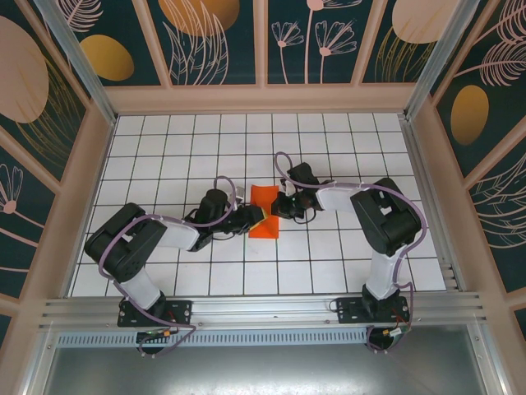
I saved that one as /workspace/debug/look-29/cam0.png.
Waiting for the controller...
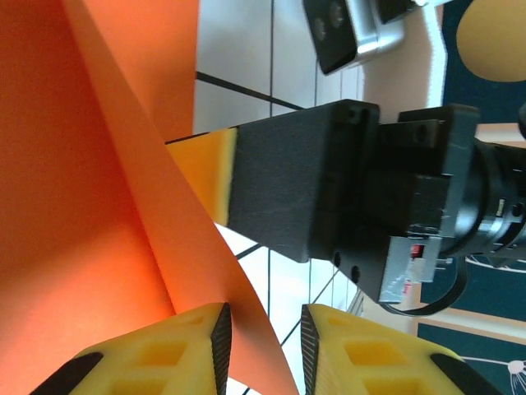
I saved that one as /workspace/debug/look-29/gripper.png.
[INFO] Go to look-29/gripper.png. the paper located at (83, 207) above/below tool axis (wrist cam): up by 2.3 cm
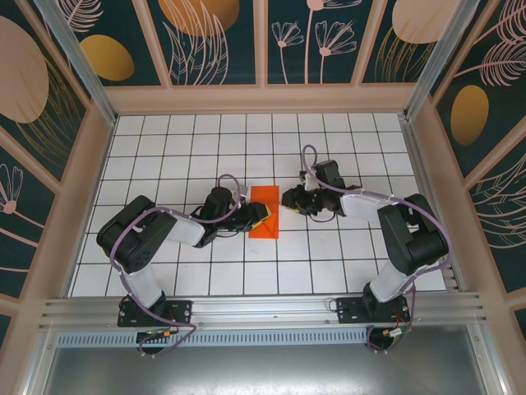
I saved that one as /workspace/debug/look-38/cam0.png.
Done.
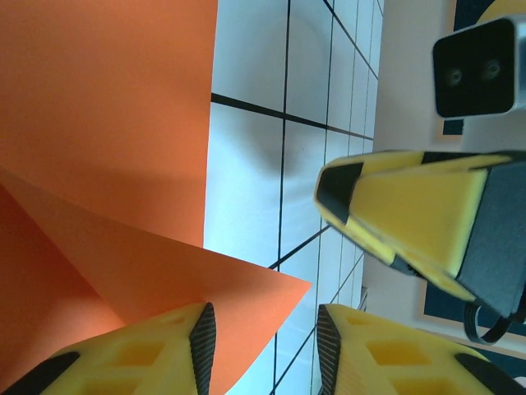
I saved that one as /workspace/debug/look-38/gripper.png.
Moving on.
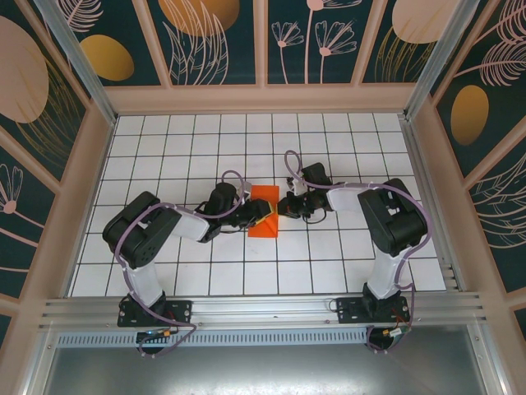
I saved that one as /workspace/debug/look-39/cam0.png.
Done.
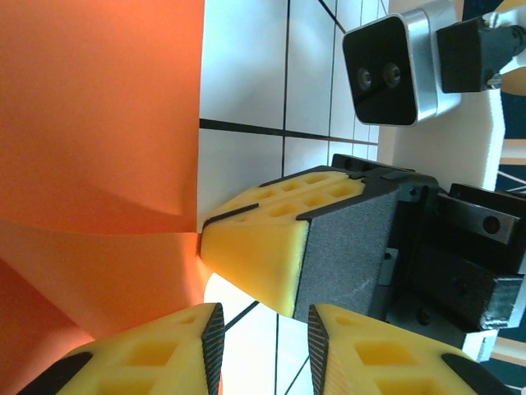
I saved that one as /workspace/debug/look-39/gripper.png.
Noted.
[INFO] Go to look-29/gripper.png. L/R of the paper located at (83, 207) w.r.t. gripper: left
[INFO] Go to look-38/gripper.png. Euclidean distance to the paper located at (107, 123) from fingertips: 7.4 cm
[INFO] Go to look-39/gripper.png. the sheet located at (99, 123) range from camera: 9.2 cm
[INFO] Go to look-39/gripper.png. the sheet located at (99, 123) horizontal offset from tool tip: left by 4.8 cm
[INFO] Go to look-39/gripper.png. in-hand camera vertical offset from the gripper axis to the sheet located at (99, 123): up by 5.1 cm
